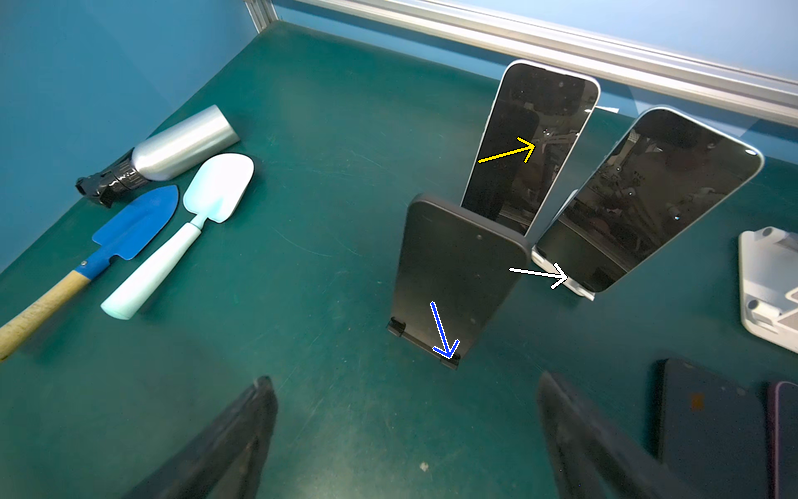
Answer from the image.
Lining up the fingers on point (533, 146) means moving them 114 mm right and 41 mm up.
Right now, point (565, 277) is 243 mm from the gripper tips.
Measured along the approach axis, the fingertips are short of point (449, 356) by 110 mm.
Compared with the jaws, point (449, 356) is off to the right.
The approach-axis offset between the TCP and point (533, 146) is 175 mm.
